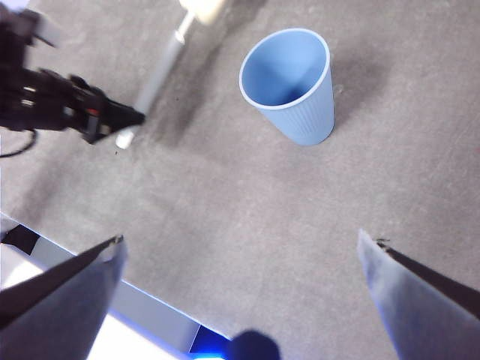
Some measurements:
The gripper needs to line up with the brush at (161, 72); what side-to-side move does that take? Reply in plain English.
Estimate: 12.8 centimeters to the left.
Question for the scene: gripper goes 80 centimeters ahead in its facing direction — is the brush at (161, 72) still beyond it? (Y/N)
N
